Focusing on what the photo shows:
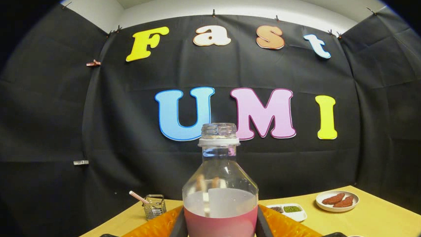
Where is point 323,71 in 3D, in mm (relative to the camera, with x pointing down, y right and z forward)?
(-416, 770, 905)

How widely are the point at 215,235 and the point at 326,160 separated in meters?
1.000

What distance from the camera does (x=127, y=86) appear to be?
87.6 centimetres

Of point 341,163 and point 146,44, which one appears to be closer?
point 341,163

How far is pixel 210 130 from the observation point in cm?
12.0

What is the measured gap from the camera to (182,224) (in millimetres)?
98

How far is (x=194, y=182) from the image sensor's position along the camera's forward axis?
11.2cm

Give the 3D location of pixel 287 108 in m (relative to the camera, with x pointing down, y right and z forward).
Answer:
(-0.078, 0.424, 0.834)

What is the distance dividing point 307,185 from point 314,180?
0.187 ft

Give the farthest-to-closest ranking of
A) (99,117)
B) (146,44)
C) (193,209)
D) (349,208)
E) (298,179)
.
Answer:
1. (146,44)
2. (99,117)
3. (298,179)
4. (349,208)
5. (193,209)

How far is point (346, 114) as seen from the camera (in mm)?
839

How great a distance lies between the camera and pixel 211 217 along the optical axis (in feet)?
0.297

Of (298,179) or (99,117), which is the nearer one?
(298,179)

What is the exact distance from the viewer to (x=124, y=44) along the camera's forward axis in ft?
3.156

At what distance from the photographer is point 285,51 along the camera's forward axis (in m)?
0.931

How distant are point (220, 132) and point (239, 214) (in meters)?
0.070

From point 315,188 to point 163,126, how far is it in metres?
0.973
